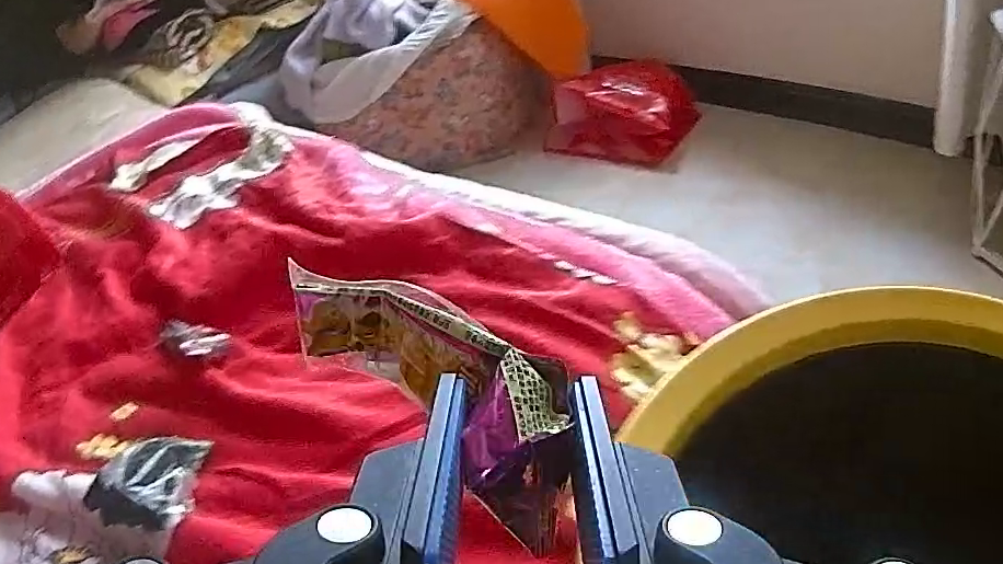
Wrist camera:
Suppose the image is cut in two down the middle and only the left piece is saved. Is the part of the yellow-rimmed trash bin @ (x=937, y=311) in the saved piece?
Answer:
no
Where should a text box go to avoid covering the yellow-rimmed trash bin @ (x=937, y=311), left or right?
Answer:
left
